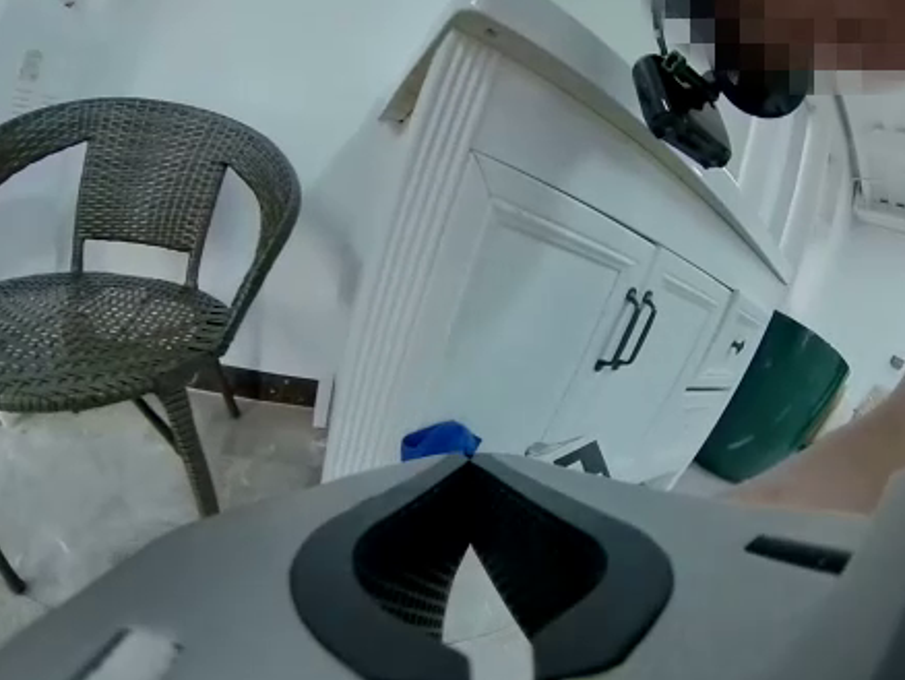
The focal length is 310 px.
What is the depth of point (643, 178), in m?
0.33
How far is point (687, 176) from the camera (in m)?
0.34
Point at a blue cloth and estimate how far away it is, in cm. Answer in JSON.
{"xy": [449, 437], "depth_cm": 34.5}
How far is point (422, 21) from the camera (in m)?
0.58
